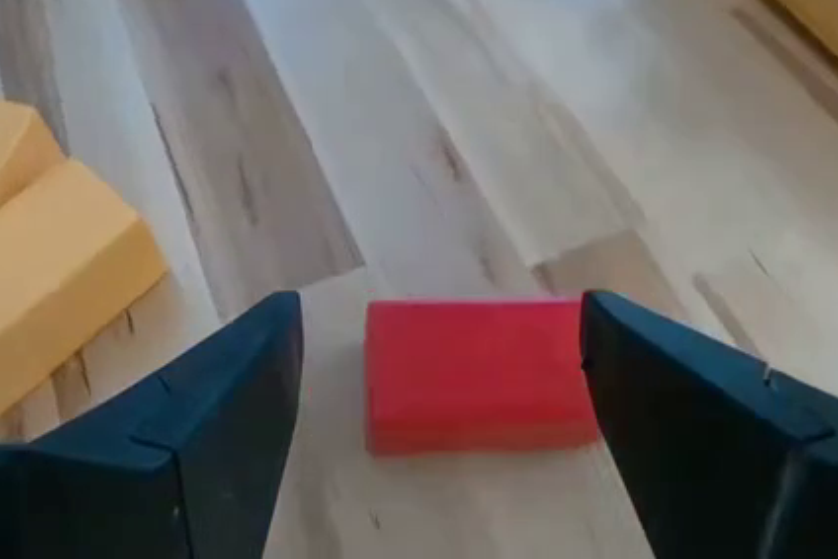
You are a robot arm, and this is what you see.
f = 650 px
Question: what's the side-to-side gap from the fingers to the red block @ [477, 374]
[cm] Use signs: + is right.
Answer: 0.9

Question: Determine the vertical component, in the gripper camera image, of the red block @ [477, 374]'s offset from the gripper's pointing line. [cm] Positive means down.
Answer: 2.9

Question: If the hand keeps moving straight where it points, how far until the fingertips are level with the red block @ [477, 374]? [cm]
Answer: 2.6

